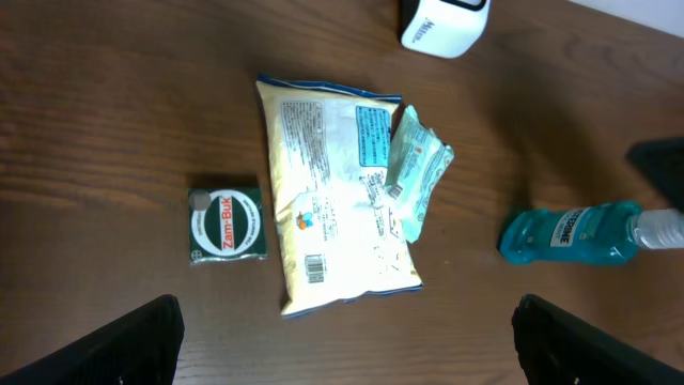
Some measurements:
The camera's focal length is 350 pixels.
- Is the green Zam-Buk box small enough across to fit a 10 cm opening? Write 1 for yes and 0 for no.
- 1
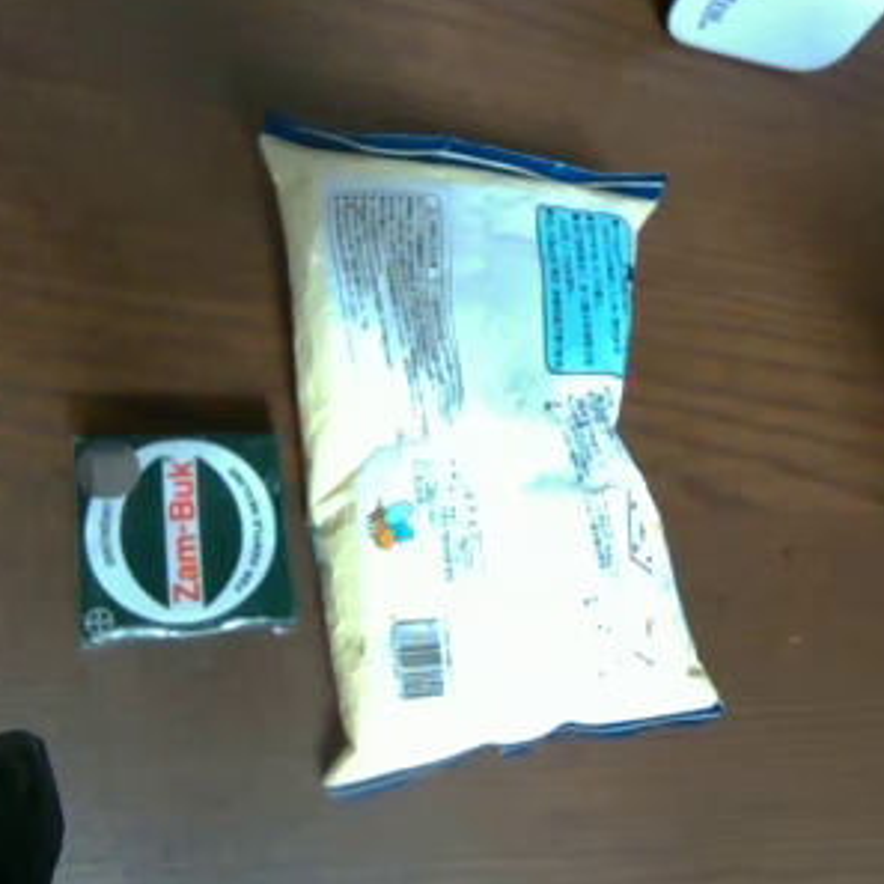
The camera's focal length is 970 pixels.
- Is the small green square Zam-Buk tin small enough across to fit a 5 cm opening? Write 1 for yes and 0 for no.
- 0
